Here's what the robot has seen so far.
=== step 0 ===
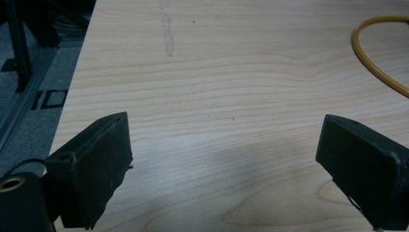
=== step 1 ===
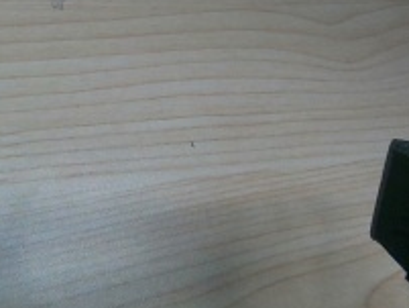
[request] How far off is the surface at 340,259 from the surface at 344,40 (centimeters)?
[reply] 10.9 cm.
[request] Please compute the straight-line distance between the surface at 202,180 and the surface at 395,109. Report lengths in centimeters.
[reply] 8.8 cm.
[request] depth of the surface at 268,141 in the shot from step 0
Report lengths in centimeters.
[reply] 13.9 cm.
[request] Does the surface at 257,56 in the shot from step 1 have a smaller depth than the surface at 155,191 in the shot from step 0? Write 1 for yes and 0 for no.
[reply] 0
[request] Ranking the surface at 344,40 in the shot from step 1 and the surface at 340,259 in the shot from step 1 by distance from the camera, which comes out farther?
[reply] The surface at 344,40 in the shot from step 1.
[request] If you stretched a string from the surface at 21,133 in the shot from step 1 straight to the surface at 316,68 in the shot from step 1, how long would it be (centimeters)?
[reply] 12.0 cm.
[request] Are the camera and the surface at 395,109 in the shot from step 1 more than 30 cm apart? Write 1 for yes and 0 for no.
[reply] 0
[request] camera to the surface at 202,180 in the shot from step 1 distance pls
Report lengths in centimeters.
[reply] 14.2 cm.
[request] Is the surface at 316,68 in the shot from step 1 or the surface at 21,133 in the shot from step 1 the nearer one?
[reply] The surface at 21,133 in the shot from step 1.
